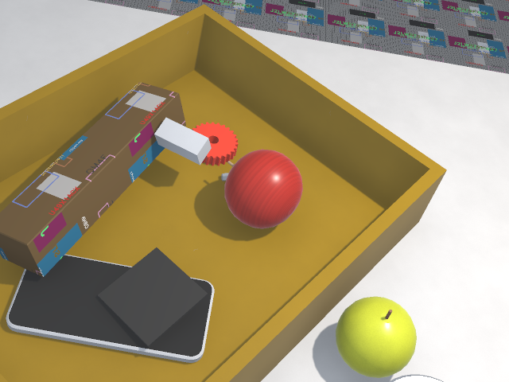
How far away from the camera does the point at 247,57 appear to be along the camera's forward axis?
72.3 cm

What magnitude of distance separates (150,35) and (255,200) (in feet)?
0.68

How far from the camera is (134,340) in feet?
1.82

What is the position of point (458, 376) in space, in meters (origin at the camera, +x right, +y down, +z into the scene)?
(0.168, 0.153, 0.593)

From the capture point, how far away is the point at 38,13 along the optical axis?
0.81 m

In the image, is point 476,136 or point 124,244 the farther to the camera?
point 476,136

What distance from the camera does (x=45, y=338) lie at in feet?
1.81

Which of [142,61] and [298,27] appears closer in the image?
[142,61]

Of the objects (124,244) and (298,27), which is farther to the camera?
(298,27)

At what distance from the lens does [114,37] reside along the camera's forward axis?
801 millimetres

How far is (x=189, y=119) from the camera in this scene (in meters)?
0.73

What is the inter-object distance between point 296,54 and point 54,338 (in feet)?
1.44

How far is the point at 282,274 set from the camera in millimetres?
627

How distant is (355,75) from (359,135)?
6.83 inches

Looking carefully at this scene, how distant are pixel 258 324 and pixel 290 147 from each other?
209 mm

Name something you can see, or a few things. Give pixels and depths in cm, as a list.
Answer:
- gear (219, 142): 70.2 cm
- phone (90, 319): 56.0 cm

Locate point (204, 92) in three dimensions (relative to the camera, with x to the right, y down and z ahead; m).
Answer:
(-0.053, -0.104, 0.762)

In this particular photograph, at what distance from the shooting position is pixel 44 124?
0.64 m
